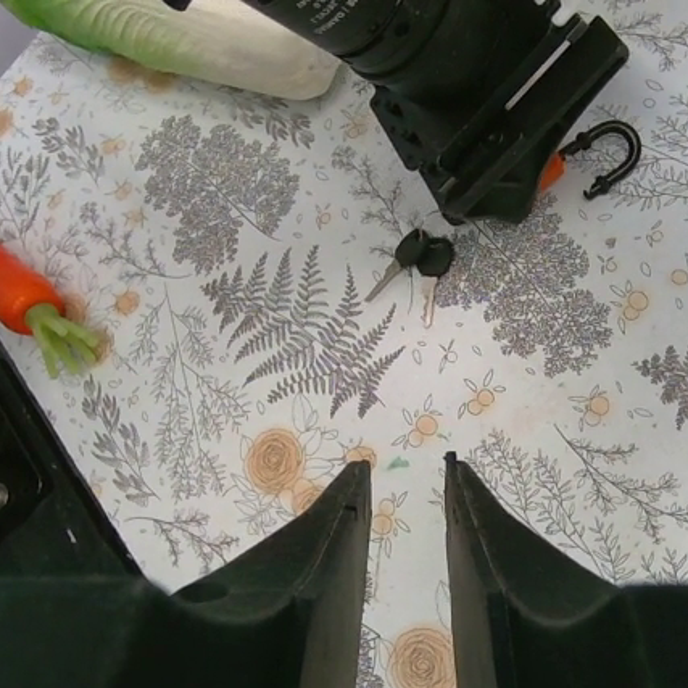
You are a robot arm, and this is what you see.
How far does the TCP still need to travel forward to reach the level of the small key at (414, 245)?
~0.226 m.
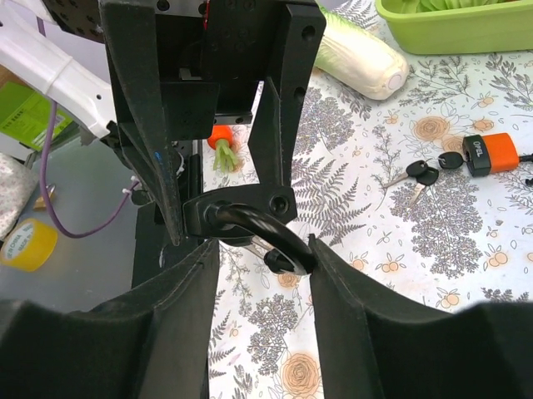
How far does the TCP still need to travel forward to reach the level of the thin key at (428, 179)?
~0.178 m.
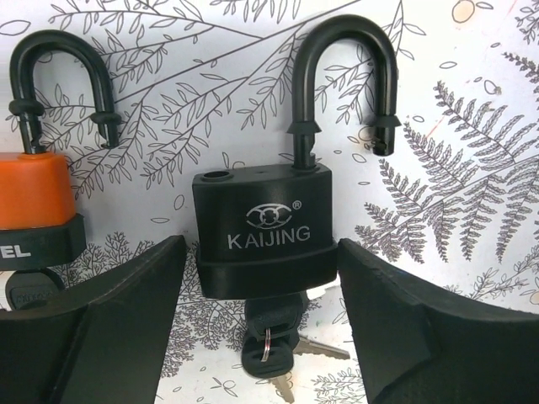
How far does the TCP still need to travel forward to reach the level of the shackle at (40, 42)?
~0.031 m.
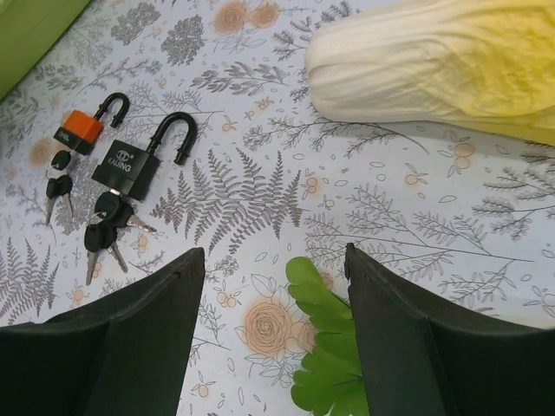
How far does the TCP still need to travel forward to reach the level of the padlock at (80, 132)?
~0.227 m.
